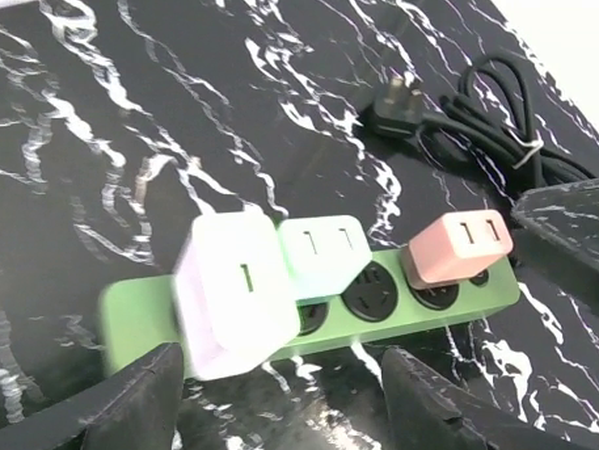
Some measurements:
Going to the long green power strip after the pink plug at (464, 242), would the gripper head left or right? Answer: Left
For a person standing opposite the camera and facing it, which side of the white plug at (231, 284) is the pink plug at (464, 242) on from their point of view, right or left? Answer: Left
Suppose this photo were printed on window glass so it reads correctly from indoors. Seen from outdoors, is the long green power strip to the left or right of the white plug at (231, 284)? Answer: Right
